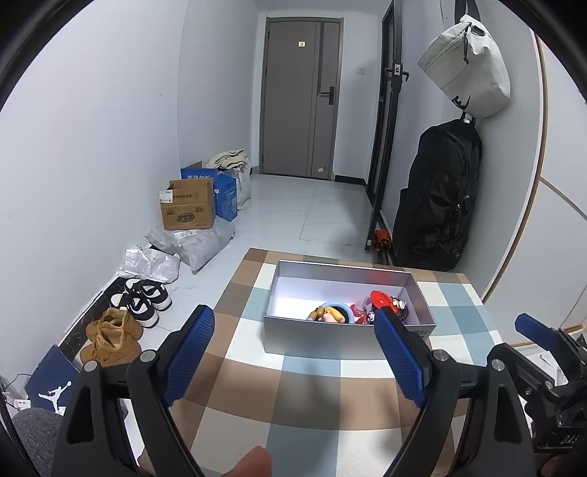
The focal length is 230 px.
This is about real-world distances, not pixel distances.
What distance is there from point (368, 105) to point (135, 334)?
2.631 m

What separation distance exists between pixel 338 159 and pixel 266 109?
98.6cm

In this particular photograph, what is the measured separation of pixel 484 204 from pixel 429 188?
0.533ft

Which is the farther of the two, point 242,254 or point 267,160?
point 267,160

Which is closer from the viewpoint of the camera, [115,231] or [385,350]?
[385,350]

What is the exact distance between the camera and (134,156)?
0.772 meters

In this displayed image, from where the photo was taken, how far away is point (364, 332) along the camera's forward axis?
20.1 cm

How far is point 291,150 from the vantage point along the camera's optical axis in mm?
2375

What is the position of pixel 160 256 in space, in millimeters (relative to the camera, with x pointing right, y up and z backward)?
(-602, -28, -905)

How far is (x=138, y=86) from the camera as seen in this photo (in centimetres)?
62.5

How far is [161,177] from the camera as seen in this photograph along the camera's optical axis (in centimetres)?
100.7

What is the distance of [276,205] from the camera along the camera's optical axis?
1728mm

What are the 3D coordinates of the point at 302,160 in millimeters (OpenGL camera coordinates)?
(112, 1008, -2412)

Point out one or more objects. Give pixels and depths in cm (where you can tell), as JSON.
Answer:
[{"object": "grey open box", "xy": [341, 336], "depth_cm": 20.6}, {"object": "red round ornament", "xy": [381, 299], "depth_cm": 26.4}, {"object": "small figure charm", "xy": [325, 314], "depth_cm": 25.9}, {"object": "checked tablecloth", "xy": [293, 389], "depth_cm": 19.6}, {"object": "black backpack", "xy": [440, 194], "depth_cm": 44.5}, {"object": "white bag", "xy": [469, 66]}]

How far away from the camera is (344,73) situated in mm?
1798

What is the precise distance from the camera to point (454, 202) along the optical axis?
0.426 m

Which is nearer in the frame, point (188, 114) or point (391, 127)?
point (391, 127)

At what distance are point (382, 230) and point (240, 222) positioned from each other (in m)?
0.895
